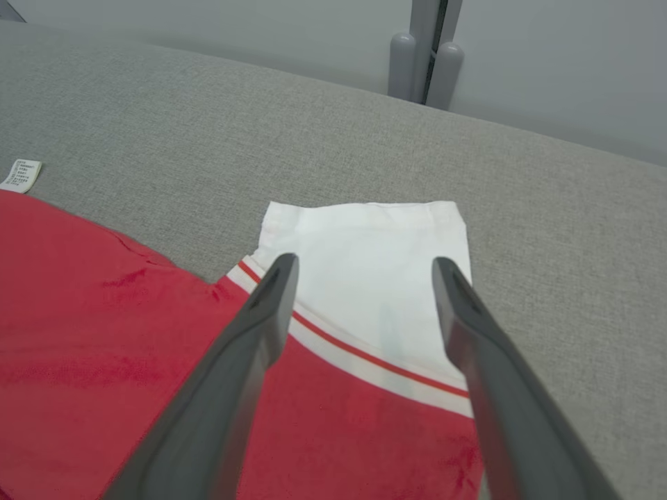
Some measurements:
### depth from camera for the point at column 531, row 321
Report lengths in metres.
about 0.191 metres

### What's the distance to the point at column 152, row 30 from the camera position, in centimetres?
about 67.8 centimetres

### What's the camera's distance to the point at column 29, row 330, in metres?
about 0.213 metres

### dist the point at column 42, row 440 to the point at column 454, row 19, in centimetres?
about 56.8 centimetres

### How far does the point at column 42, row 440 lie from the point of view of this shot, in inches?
about 7.4 inches

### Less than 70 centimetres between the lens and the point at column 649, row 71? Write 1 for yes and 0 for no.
1

